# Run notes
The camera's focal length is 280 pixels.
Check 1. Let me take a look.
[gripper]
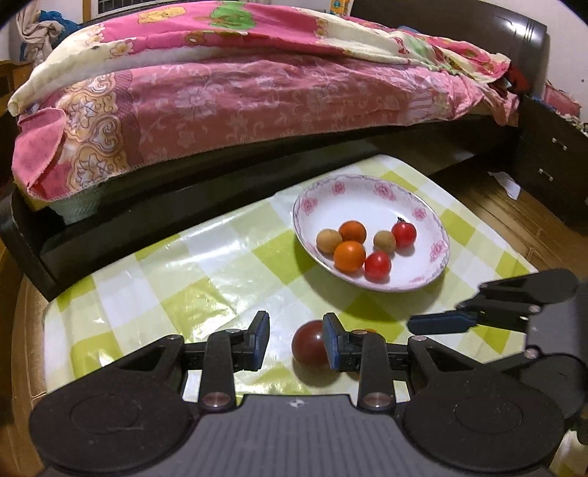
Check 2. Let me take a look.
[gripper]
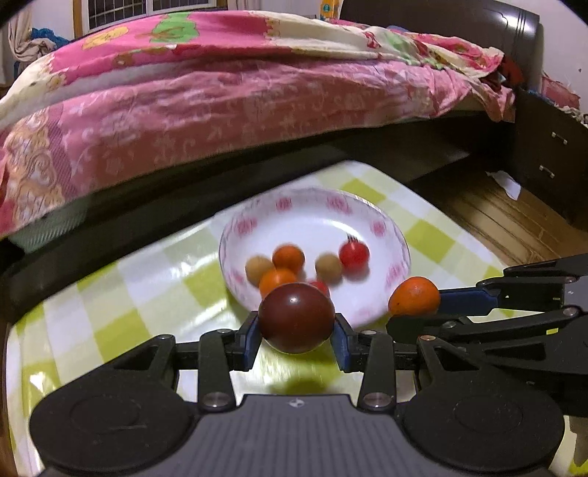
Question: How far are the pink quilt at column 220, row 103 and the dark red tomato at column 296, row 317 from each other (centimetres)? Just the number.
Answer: 25

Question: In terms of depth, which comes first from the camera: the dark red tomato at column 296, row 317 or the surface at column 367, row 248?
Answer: dark red tomato at column 296, row 317

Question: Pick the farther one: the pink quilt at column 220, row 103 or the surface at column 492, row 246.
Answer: surface at column 492, row 246

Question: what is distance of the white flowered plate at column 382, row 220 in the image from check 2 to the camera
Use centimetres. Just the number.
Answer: 28

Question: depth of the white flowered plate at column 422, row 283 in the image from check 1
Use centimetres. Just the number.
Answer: 24

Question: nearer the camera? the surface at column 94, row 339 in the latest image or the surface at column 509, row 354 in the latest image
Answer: surface at column 509, row 354 in the latest image

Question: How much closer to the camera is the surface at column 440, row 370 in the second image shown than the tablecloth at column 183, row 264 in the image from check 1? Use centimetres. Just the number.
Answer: 19

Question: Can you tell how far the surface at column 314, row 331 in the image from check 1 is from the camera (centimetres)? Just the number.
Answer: 19

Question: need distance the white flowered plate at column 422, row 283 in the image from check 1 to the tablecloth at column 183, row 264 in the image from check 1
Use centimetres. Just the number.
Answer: 24

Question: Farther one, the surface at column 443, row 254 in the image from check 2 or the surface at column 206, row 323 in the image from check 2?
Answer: surface at column 443, row 254 in the image from check 2

